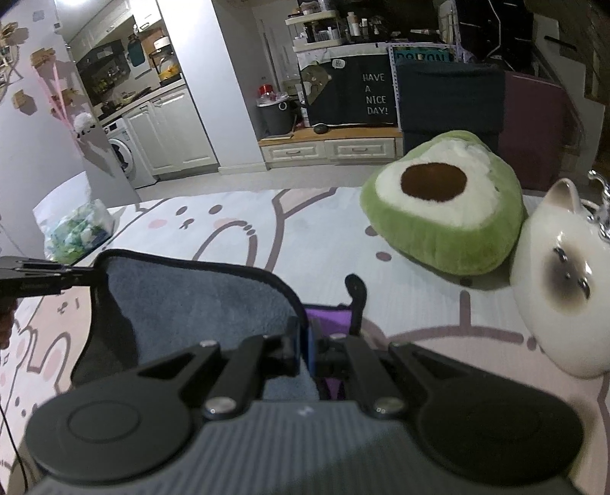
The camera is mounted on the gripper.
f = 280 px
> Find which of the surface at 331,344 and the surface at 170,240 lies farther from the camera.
The surface at 170,240.
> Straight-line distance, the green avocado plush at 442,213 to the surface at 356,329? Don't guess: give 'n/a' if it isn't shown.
127 millimeters.
